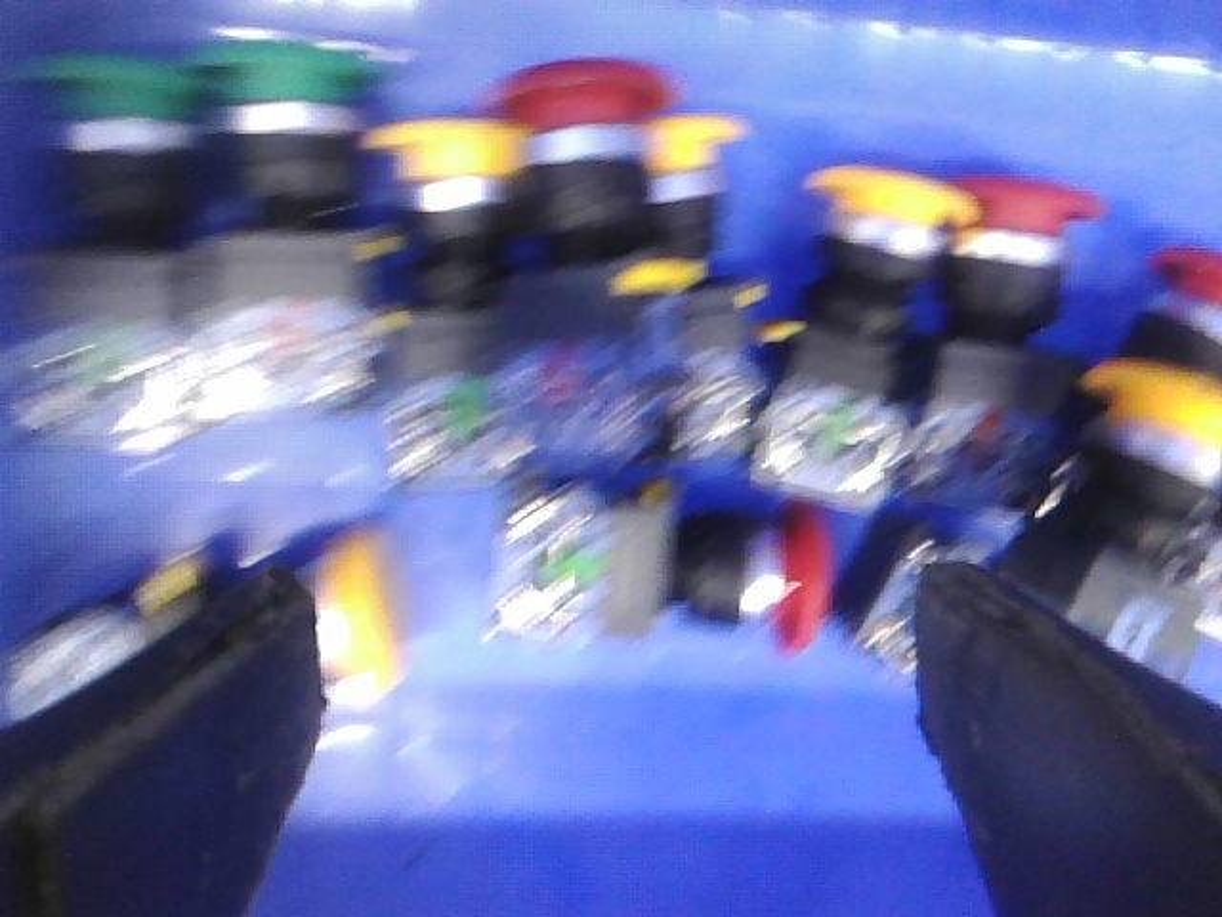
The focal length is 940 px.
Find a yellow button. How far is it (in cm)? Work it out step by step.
Location: (440, 148)
Edge pixels: (394, 152), (522, 144)
Span in the image = √((522 − 394)² + (152 − 144)²) = 128 px
True span ≈ 2.7 cm
Depth = focal length × true span / span in the image = 940 × 2.7 / 128 = 19.8 cm
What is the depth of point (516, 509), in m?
0.21
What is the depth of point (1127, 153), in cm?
24.0
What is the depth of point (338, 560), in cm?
21.0
